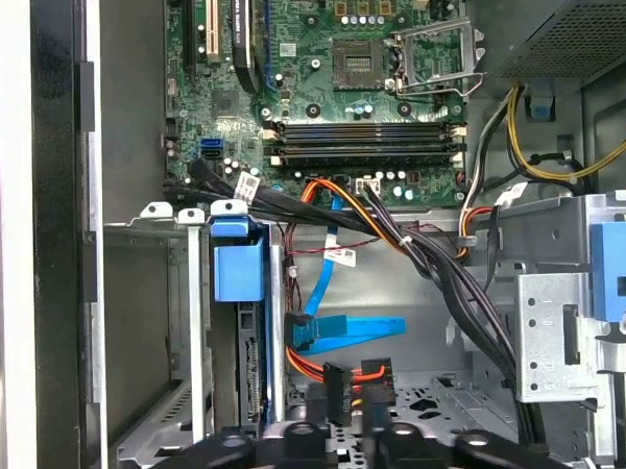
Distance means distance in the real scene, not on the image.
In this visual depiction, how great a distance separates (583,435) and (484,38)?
0.278 meters

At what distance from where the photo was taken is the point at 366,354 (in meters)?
0.353

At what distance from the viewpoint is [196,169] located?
29.3 cm

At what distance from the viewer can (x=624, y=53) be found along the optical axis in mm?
281

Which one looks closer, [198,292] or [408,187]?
[198,292]

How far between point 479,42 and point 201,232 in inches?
10.48

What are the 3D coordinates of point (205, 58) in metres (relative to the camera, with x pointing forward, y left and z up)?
(0.343, 0.089, 0.144)

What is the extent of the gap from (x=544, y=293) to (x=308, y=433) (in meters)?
0.140

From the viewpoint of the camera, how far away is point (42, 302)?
178 millimetres

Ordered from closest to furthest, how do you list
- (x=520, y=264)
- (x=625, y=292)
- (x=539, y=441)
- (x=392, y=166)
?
(x=625, y=292), (x=539, y=441), (x=520, y=264), (x=392, y=166)

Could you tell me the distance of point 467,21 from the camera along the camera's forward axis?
324 mm

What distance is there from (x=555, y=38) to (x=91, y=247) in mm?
293

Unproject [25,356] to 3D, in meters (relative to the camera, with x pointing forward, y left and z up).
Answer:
(0.353, 0.247, -0.105)

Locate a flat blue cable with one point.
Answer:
(347, 327)

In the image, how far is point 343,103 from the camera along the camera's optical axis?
34.5cm

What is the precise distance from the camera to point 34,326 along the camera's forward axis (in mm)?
177

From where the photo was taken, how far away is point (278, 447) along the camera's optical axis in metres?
0.107

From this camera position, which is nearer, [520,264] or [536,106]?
[520,264]
